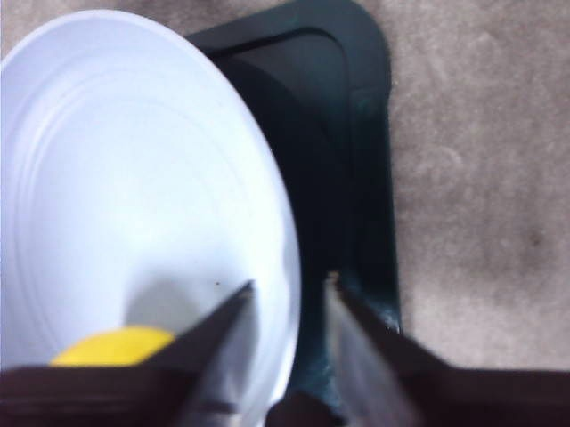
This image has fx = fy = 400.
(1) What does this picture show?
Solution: It is a close-up from above of a white plate over a dark tray, with a yellow object and blurry gripper parts near the bottom edge.
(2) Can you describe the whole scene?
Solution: A round white dish fills much of the left side and sits over a dark, rectangular tray with rounded corners. The tray rests on a mottled grey-brown surface. Part of a bright yellow object and the out-of-focus gripper appear along the bottom.
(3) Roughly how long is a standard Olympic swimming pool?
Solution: 50 metres
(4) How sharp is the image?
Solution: It is fairly soft, and the gripper parts closest to the camera are very blurry.
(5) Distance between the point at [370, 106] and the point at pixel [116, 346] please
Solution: 127 millimeters
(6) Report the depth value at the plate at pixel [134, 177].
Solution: 181 millimeters
